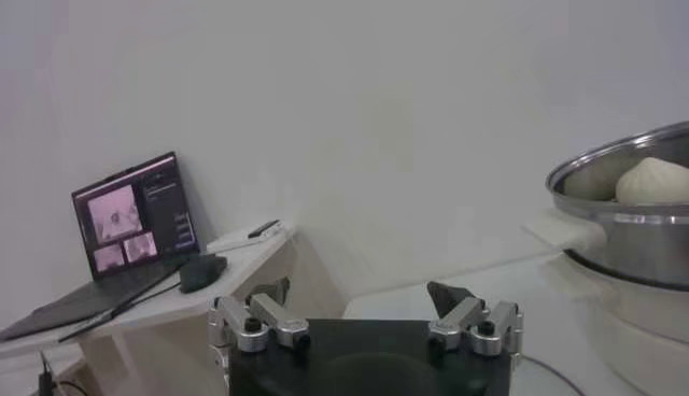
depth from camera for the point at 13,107 0.958 m
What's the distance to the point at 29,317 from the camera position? 0.784 m
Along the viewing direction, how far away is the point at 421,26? 0.669 m
